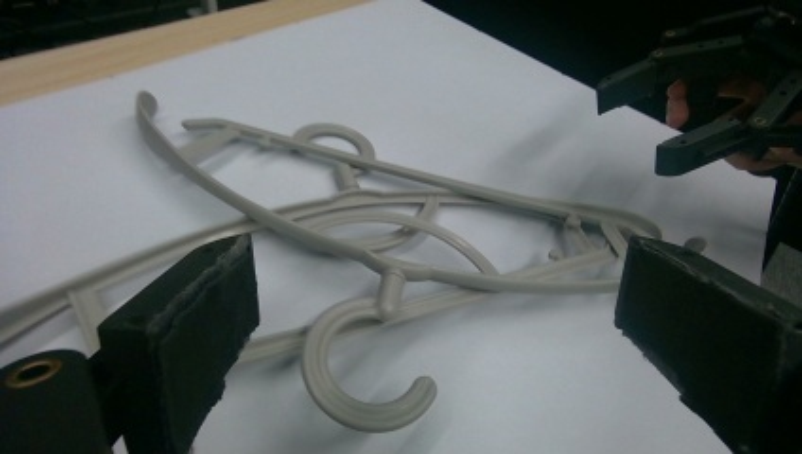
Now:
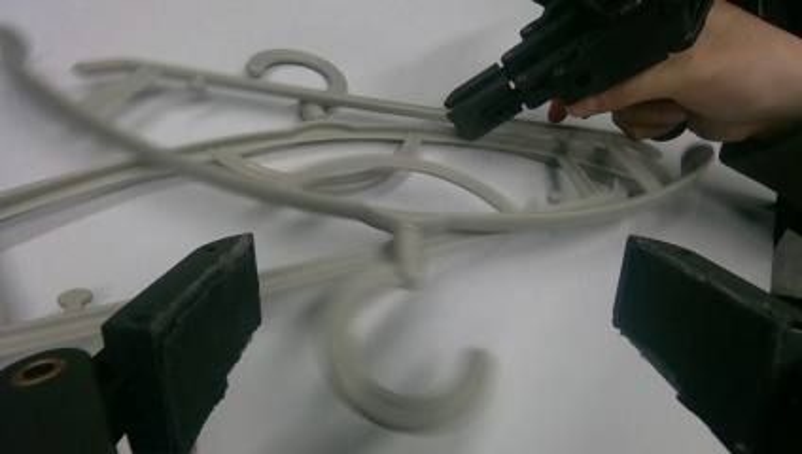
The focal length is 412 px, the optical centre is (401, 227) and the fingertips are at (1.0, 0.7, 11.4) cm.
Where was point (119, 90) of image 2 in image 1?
[208, 142]
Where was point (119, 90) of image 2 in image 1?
[208, 142]
